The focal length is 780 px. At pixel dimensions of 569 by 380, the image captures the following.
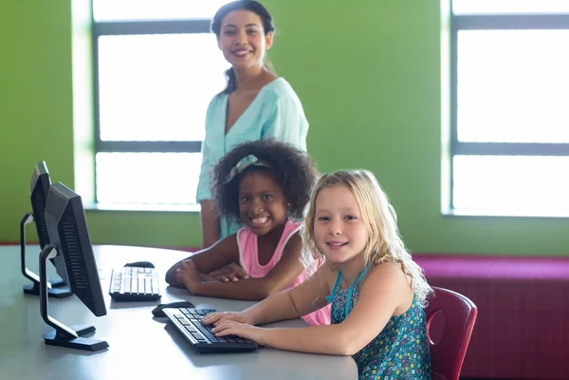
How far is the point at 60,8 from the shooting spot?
401 centimetres

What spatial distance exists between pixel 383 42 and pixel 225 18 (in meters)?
1.23

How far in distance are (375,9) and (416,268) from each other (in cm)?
227

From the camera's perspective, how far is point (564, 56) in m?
3.92

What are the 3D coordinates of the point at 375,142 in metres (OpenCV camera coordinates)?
(0.45, -0.23, 3.82)

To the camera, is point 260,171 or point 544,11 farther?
point 544,11

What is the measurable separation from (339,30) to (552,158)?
1262mm

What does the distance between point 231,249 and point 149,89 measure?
2.15 meters

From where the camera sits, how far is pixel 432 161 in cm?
378

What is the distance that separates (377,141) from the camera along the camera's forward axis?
12.5 feet

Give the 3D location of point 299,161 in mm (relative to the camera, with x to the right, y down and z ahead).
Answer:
(44, -86, 2311)

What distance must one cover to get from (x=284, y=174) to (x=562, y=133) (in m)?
2.21

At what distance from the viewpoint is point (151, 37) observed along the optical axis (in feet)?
13.8

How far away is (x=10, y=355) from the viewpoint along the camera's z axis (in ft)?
4.86

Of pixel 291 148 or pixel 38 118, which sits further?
pixel 38 118

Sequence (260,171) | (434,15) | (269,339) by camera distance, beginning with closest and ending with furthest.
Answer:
(269,339) < (260,171) < (434,15)

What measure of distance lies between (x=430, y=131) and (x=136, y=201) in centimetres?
166

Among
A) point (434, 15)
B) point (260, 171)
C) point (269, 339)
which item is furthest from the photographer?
point (434, 15)

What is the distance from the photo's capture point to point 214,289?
2037 mm

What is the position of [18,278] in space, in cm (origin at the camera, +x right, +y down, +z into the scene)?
(-78, 26, 227)

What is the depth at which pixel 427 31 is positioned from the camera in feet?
12.2

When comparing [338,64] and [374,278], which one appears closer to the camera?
[374,278]

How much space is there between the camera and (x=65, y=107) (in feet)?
13.3
